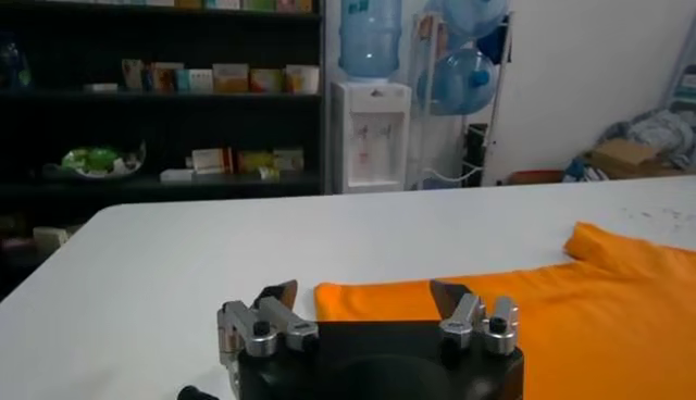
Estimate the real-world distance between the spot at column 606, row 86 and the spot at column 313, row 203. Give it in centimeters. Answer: ~228.1 centimeters
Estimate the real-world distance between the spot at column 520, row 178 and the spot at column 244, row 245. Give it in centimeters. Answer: ~209.0 centimeters
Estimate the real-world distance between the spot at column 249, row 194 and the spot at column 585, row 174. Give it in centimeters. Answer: ~182.1 centimeters
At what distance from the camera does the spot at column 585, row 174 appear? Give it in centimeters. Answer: It's roughly 197.2 centimeters from the lens.
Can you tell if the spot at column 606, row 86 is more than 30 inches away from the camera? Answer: Yes
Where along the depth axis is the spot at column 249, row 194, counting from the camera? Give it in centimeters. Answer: It's about 175.9 centimeters away.
